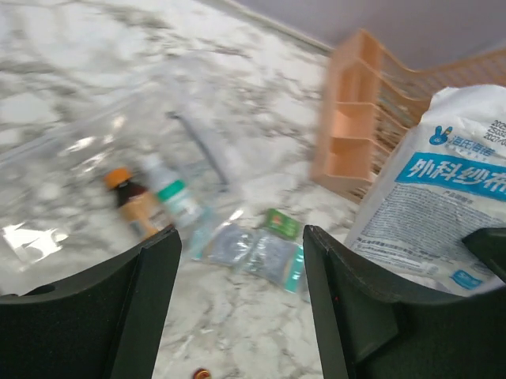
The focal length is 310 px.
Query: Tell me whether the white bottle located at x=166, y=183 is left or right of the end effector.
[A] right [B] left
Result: [B]
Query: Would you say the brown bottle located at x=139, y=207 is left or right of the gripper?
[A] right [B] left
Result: [B]
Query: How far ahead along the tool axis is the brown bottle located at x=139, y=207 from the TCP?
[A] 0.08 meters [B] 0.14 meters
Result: [B]
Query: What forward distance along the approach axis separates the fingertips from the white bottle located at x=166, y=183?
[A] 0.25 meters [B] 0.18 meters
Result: [B]
